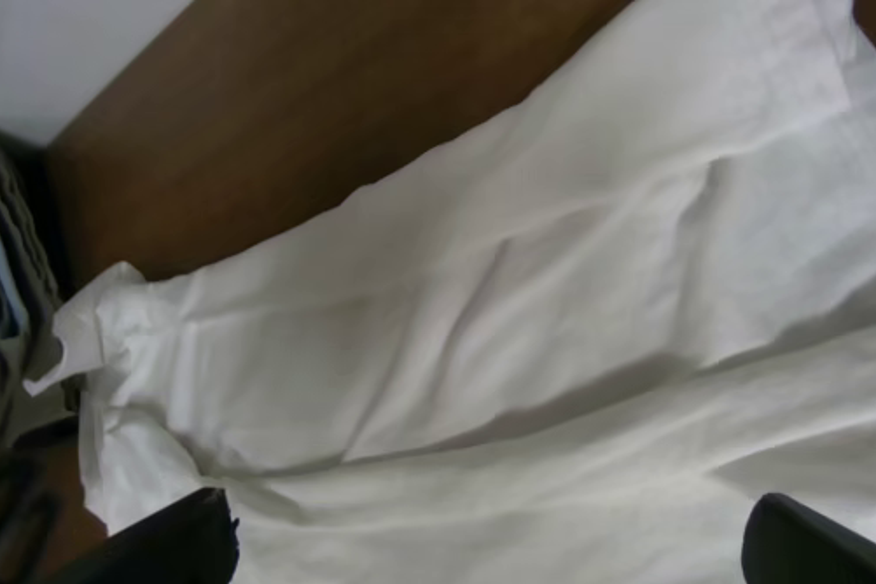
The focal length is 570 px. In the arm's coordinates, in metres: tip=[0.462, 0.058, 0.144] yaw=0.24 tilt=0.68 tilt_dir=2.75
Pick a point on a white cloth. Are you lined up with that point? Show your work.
White cloth: at (647, 315)
Going straight down, the gripper lands at: (702, 387)
Offset right in the picture ≈ -0.022 m
Offset up in the picture ≈ 0.027 m
Picture right, in the arm's axes = (cos(yaw), sin(yaw)) = (cos(0.24), sin(0.24)) = (0.971, 0.238)
Picture up, in the arm's axes = (-sin(yaw), cos(yaw)) = (-0.238, 0.971)
Move = offset right × picture right + offset up × picture up = -0.022 × (0.971, 0.238) + 0.027 × (-0.238, 0.971) = (-0.028, 0.021) m
Goal = tip + move = (0.462, 0.058) + (-0.028, 0.021) = (0.434, 0.079) m
Distance to move = √((-0.028)² + 0.021²) = 0.035 m
Lined up (within 0.02 m)? 0.035 ≥ 0.02, so no
